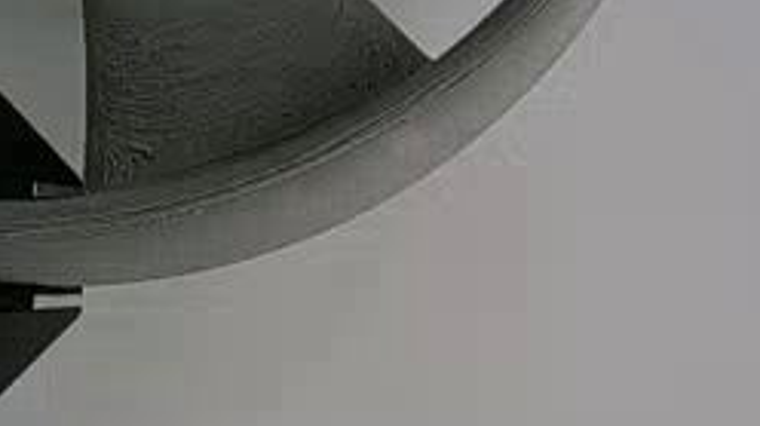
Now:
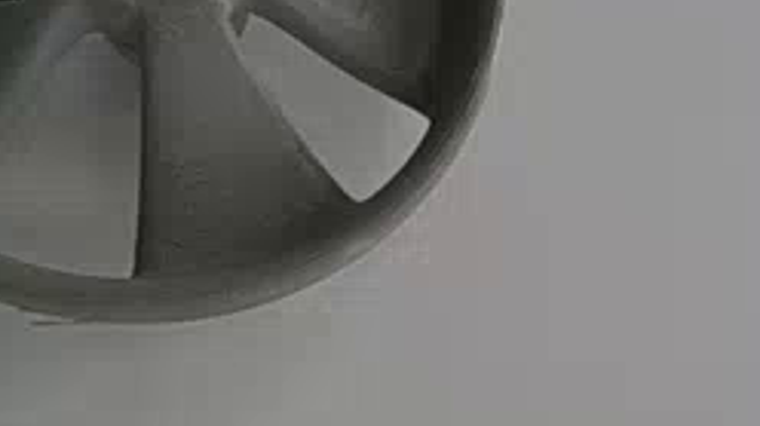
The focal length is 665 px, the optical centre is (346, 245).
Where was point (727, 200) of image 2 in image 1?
out of view
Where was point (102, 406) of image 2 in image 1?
[67, 377]
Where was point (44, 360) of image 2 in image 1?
hidden
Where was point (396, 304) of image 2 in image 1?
[445, 282]
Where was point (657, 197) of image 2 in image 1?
out of view
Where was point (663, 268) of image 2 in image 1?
out of view
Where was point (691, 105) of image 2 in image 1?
out of view
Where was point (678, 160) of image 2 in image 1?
out of view
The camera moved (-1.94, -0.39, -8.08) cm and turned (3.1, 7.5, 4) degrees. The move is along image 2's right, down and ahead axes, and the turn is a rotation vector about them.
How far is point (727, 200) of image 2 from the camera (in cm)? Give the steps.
Match in image 1: out of view, so can't triangulate
Estimated depth: about 35.2 cm
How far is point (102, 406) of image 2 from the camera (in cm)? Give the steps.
Match in image 1: (67, 377)
Lens distortion: small
Corrected for the turn = (67, 377) rotated by (-3.1, -7.5, -4) degrees = (-34, 449)
Shift in x = -34 - 102 = -136 px
Pixels from centre = -34 - 346 = -380 px
Depth = (focal length * move right - pixels from centre * move ahead) / shift = (665 * (-1.94) - (-380) * (-8.08)) / (-136) = (-1290.1 - 3070.4) / (-136) = -4360.5 / (-136) = 32.1 cm
